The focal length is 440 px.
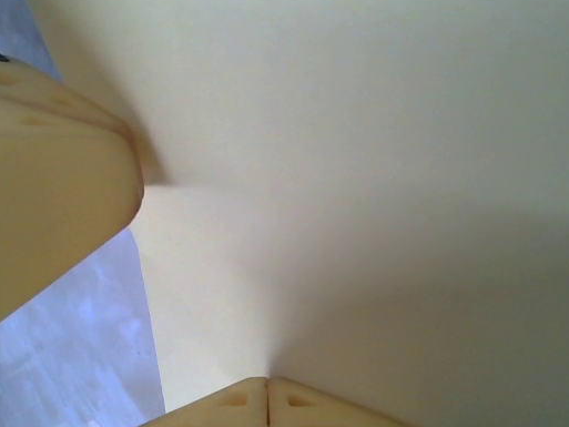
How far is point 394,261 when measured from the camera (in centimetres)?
6.5

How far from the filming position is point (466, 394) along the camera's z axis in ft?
0.202

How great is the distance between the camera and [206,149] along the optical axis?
0.088m

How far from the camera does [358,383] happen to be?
2.91 inches

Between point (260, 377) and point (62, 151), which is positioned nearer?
point (62, 151)

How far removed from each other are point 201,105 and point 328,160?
0.032 m

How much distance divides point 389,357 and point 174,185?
58 mm

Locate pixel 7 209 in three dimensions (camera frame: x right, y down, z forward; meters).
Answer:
(-0.038, -0.001, 0.057)

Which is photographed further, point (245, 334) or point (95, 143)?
point (245, 334)

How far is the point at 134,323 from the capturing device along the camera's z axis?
12.6 centimetres

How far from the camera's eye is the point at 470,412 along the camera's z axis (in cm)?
6.2

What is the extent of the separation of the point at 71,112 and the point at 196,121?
0.024 m

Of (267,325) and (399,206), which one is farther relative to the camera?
(267,325)

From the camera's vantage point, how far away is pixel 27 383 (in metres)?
0.224

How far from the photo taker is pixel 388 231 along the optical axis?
2.53 inches

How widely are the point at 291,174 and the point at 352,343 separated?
3.0 cm

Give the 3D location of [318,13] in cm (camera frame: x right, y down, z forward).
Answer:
(0.5, -3.0, 6.6)

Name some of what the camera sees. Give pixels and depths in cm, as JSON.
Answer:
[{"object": "paper", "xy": [386, 165], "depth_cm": 6.2}]
